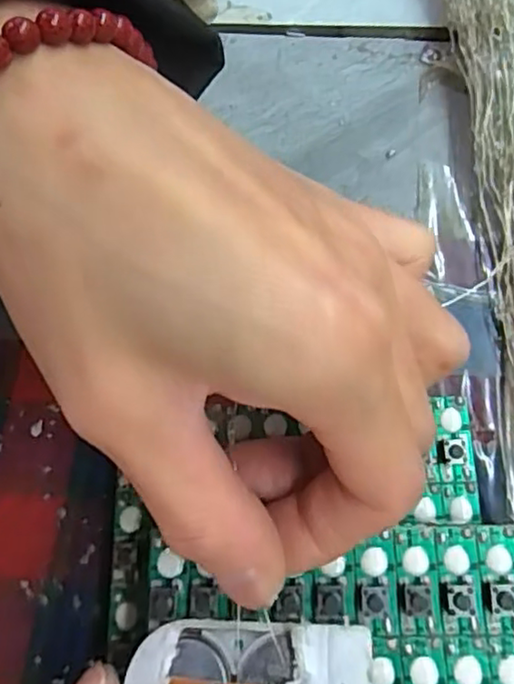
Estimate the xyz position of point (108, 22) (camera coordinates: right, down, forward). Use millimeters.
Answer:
(-29, -62, 113)

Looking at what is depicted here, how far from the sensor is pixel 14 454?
20.1 cm

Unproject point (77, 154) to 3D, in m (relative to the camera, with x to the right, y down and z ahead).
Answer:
(-0.029, -0.031, 0.100)

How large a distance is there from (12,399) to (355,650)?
0.397ft

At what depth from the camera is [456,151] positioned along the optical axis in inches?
7.93

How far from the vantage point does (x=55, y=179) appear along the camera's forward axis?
0.330 feet

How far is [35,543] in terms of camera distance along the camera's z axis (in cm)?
19.7

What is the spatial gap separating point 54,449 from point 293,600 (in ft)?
0.280

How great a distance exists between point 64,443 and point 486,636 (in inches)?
4.84

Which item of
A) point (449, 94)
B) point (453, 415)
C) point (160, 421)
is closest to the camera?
point (160, 421)

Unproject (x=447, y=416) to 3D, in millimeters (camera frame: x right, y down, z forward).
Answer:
(52, 18, 175)

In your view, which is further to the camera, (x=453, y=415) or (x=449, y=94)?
(x=449, y=94)

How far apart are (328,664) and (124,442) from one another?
0.069 meters

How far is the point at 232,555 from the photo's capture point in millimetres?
132

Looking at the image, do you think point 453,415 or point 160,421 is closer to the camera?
point 160,421

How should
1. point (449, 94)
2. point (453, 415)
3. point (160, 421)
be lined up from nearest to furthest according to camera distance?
point (160, 421), point (453, 415), point (449, 94)

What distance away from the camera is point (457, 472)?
173 mm

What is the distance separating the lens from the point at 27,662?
7.57 inches

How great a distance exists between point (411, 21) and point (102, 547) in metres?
0.198

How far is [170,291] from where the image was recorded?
0.101 meters

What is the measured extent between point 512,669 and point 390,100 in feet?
0.540

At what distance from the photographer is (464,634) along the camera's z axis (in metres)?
0.154

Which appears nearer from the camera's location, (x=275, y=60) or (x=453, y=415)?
(x=453, y=415)
